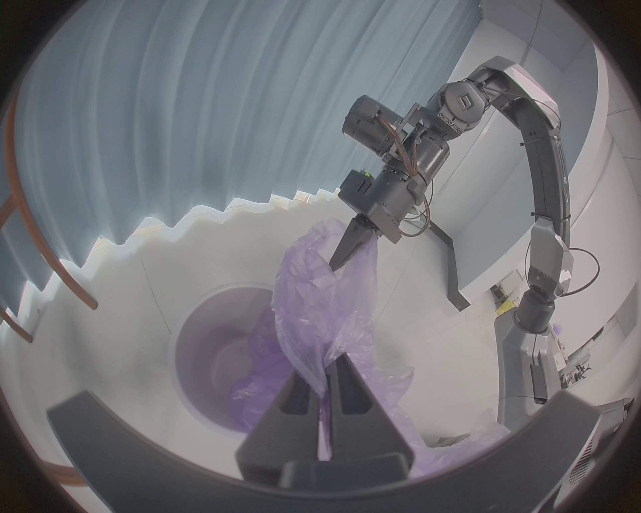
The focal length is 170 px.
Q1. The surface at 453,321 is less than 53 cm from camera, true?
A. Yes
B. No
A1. B

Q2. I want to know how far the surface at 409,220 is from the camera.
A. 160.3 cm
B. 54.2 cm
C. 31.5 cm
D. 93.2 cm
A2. A

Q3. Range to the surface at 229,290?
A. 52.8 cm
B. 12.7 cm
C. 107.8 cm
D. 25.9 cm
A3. D

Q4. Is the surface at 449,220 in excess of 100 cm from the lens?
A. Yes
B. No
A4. A

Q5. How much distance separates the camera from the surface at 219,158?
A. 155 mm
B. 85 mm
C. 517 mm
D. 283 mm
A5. C

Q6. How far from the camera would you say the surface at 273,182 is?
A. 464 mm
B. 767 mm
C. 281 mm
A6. B

